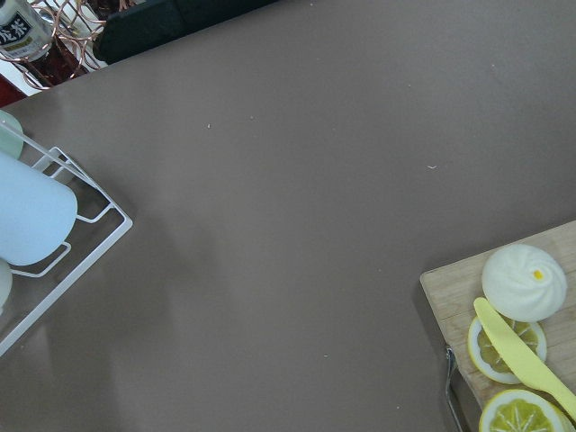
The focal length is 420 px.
**depth from camera for the surface at x=475, y=149
Round it.**
Close to 40 centimeters.

**How far would I have to move to get from the surface at x=213, y=51 to the surface at x=102, y=355 in a straight line? Round it.**
Roughly 34 centimeters.

**What depth would a depth sensor at the camera report for the surface at x=533, y=375? Round it.**
Roughly 31 centimeters from the viewpoint.

**Compared with the surface at x=213, y=51, is the surface at x=76, y=366 farther from the camera?**
No.

